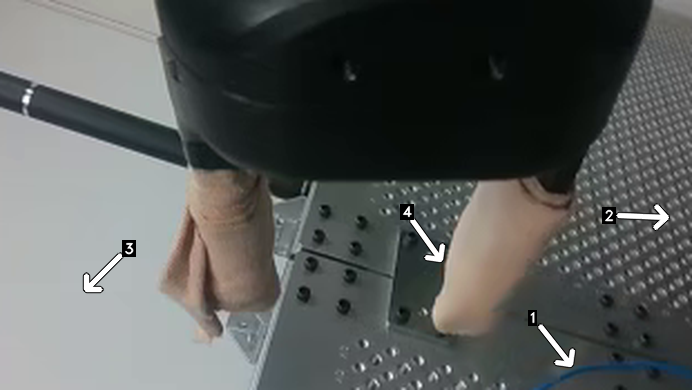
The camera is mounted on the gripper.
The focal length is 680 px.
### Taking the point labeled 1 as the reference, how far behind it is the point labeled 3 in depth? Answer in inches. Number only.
25.0

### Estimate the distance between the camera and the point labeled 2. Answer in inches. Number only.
26.5

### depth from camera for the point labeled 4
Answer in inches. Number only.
21.0

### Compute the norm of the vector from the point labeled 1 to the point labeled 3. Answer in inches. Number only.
34.6

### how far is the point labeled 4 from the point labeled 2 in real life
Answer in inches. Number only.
10.9

